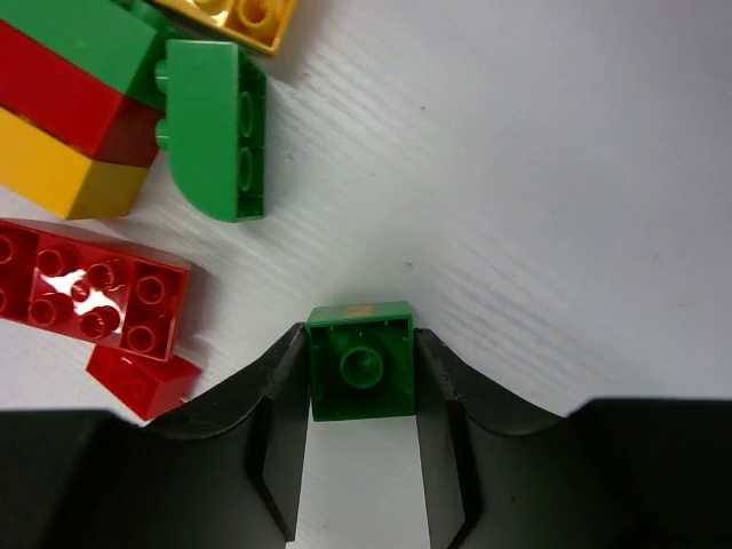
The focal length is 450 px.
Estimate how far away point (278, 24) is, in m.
0.127
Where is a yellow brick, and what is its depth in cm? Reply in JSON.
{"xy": [74, 185], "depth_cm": 12.1}
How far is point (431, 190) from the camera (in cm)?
14.9
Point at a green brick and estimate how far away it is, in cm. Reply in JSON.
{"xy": [212, 130], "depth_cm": 11.8}
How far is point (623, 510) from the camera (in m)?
0.032
